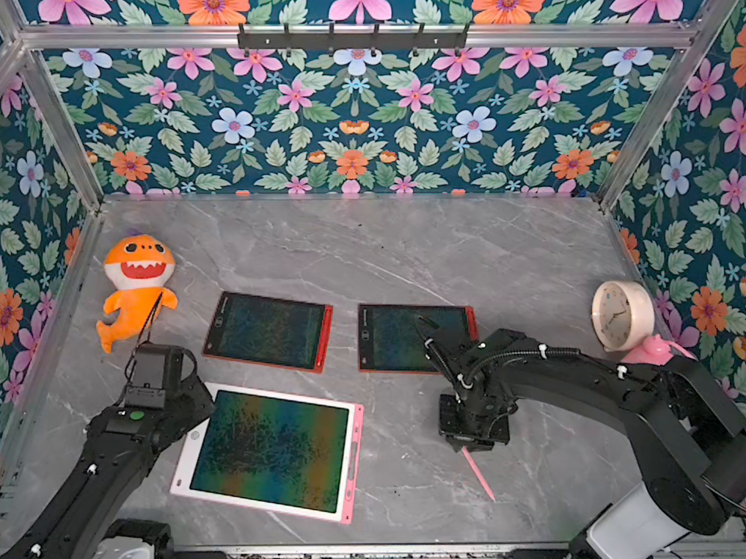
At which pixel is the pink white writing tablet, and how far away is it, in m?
(296, 453), 0.866 m
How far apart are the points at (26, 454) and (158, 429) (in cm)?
42.9
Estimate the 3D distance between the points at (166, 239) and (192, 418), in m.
0.493
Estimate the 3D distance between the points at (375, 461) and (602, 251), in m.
0.661
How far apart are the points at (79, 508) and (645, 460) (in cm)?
51.3
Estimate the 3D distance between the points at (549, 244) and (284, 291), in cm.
57.3
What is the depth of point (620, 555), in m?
0.618
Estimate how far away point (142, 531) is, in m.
0.664
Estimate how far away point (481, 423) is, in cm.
76.4
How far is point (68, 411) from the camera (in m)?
0.919
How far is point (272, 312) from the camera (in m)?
1.034
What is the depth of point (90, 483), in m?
0.523
